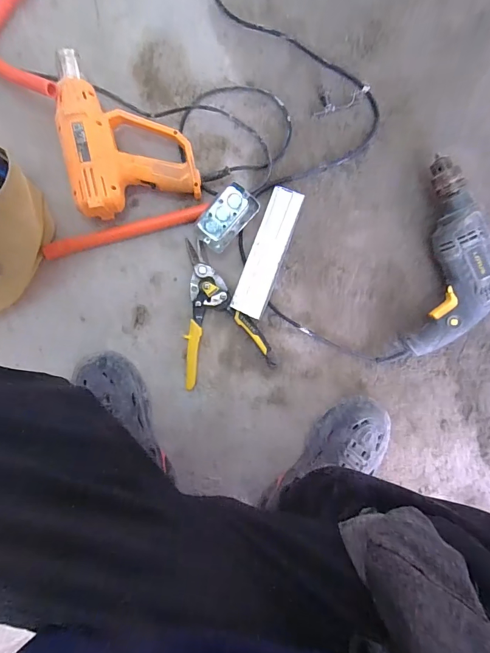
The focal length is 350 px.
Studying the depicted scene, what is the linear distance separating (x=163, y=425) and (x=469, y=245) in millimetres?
555

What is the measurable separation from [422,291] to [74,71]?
644 mm

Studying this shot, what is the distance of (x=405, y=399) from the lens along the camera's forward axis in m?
0.61

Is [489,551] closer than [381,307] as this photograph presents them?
Yes

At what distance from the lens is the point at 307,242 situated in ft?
1.91

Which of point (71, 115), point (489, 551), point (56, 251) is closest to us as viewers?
point (489, 551)

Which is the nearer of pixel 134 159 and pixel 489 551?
pixel 489 551

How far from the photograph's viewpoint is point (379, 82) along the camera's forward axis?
57.4 centimetres

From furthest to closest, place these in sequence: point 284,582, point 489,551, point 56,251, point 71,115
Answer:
point 56,251, point 71,115, point 284,582, point 489,551

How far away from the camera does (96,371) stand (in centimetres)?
54.3

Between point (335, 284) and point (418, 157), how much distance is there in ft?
0.82

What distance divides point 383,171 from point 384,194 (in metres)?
0.04

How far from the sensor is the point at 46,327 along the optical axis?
575mm

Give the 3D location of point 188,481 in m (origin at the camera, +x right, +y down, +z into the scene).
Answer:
(-0.096, 0.263, 0.598)

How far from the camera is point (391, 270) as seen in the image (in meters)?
0.58

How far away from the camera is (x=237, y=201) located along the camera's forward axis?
0.56 m

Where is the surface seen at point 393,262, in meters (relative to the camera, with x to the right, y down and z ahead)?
(0.246, -0.107, 0.585)

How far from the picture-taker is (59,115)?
50.4 cm

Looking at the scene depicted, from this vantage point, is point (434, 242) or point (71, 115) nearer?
point (71, 115)

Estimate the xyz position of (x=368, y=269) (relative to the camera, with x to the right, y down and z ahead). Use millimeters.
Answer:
(206, -95, 587)

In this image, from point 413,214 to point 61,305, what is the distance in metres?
0.60

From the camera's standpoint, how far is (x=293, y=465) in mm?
587
